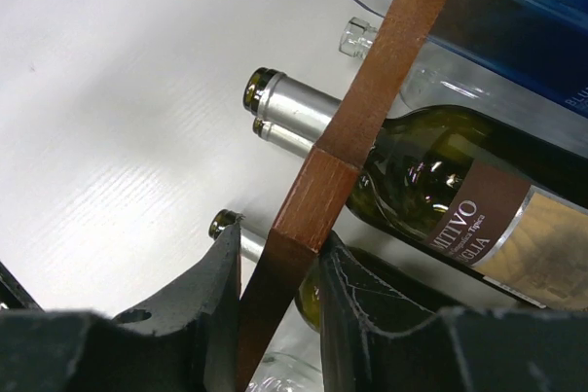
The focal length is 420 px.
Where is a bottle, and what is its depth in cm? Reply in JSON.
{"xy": [527, 216], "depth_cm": 19.1}
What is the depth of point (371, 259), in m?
0.325
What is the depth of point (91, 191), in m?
0.391
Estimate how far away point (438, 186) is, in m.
0.202
